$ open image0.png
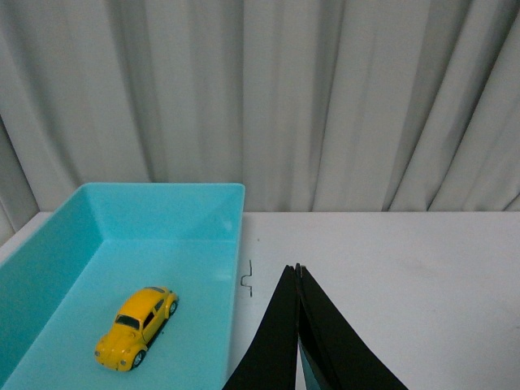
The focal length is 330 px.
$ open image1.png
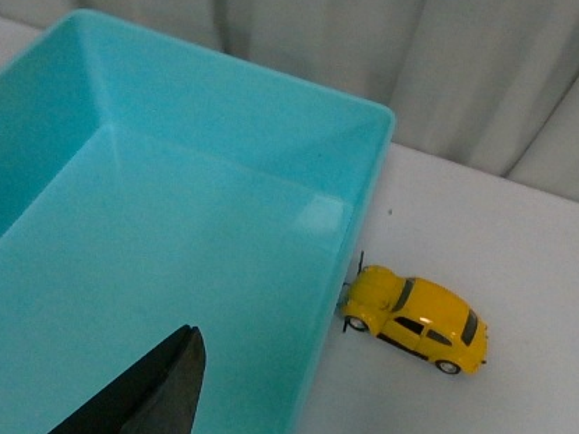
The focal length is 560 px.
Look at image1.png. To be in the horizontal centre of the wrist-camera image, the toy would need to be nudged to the left.
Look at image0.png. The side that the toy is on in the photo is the left.
